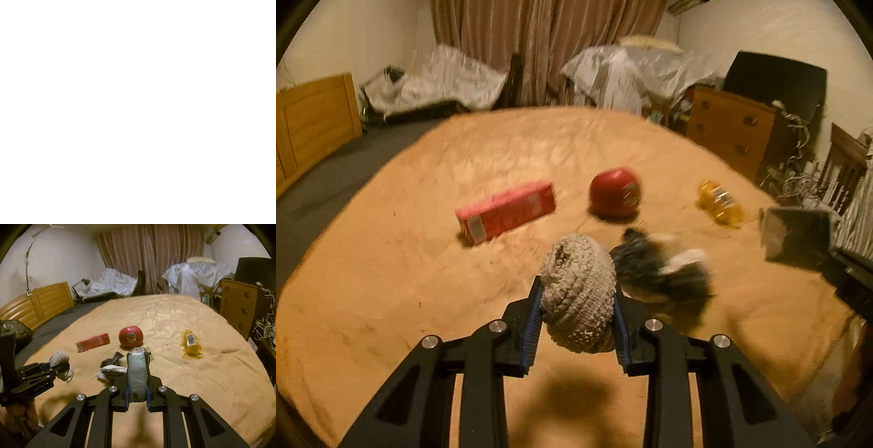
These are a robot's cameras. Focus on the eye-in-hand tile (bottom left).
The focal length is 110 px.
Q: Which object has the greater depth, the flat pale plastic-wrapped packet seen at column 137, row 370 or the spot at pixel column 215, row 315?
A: The spot at pixel column 215, row 315.
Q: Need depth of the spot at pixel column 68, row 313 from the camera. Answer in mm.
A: 1106 millimeters.
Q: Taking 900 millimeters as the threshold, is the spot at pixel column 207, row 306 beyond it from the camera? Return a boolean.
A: False
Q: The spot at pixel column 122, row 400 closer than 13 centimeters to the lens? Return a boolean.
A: True
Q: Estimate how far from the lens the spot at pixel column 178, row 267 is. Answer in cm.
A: 158.1 centimeters.
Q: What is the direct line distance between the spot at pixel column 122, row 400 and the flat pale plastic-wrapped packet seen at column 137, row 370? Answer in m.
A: 0.026 meters.
